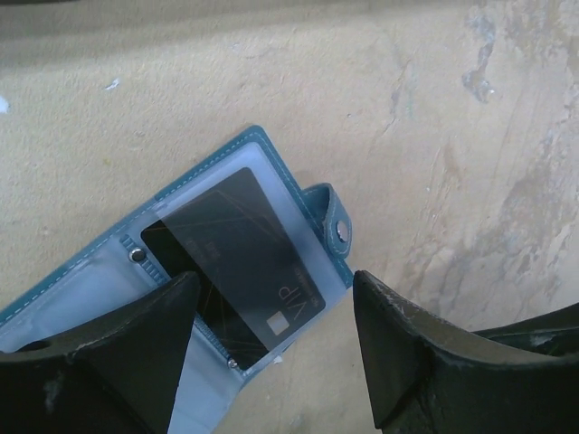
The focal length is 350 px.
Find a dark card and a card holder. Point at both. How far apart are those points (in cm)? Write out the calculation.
Dark card: pixel (260, 296), depth: about 16.6 cm
Card holder: pixel (268, 241), depth: about 16.4 cm
Difference across the image: about 2.6 cm
Depth difference = 16.6 - 16.4 = 0.2 cm
Straight-line distance = sqrt(difference across the image^2 + depth difference^2) = sqrt(2.6^2 + 0.2^2) = 2.6 cm
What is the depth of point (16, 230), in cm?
12.6
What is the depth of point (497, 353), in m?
0.063
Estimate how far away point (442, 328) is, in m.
0.085
